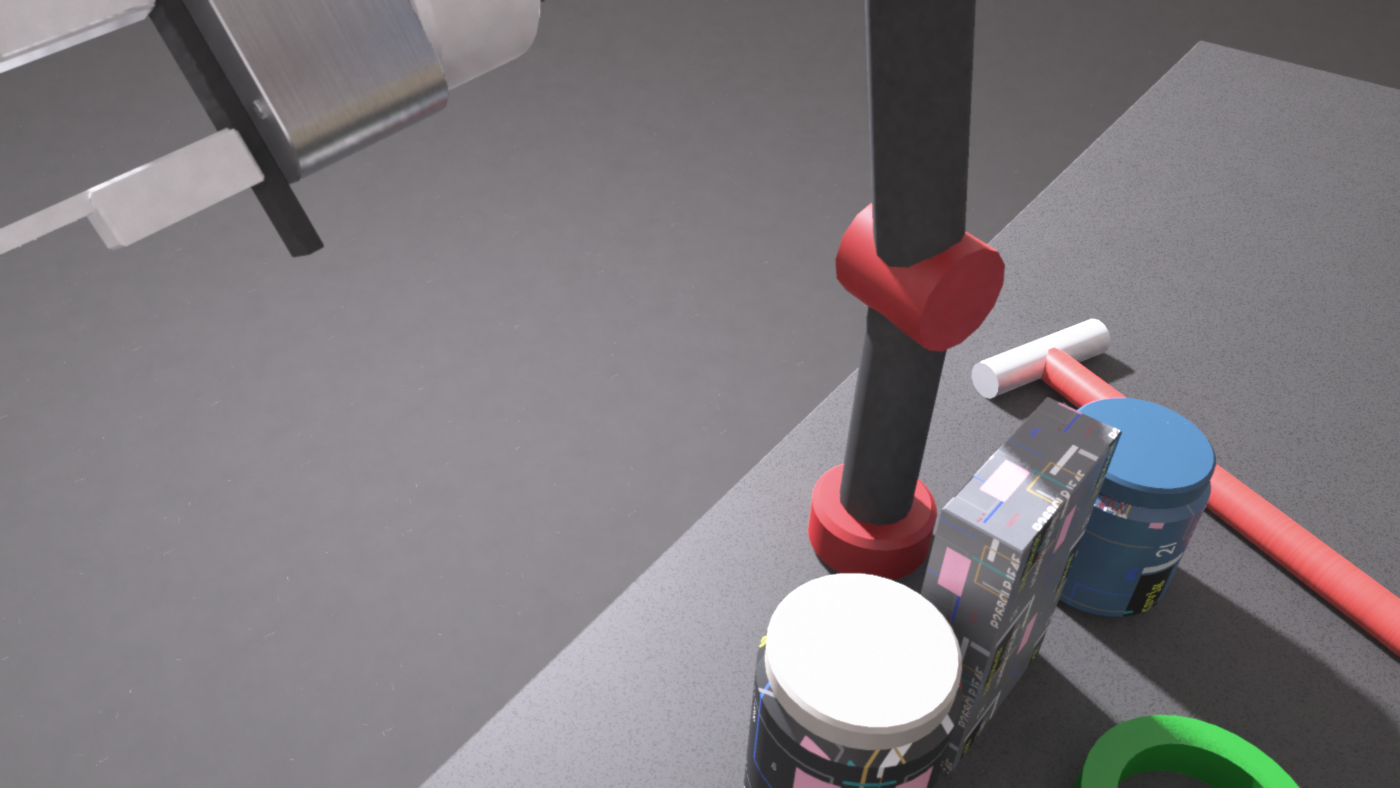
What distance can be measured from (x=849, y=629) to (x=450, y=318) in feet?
5.865

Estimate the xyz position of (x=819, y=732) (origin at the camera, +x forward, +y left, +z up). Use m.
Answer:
(0.418, -0.047, -0.134)

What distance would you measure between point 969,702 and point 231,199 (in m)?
2.389

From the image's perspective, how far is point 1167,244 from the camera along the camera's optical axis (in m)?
0.921

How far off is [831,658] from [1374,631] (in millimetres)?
357

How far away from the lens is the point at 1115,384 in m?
0.768

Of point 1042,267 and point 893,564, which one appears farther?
point 1042,267

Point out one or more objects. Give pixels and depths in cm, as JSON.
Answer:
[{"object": "hammer", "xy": [1226, 491], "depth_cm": 65.2}, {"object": "jar", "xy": [1140, 509], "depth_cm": 54.9}]

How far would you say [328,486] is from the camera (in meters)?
1.751

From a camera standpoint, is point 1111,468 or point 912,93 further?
point 1111,468

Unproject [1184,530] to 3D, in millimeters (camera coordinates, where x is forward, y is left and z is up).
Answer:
(559, -256, -72)

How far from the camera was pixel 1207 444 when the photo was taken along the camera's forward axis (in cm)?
56.6

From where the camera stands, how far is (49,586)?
5.168 feet

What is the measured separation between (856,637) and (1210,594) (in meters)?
0.293

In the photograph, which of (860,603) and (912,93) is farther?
(860,603)

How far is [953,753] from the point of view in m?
0.514

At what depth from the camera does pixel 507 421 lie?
6.195 ft

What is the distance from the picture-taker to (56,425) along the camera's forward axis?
6.059ft
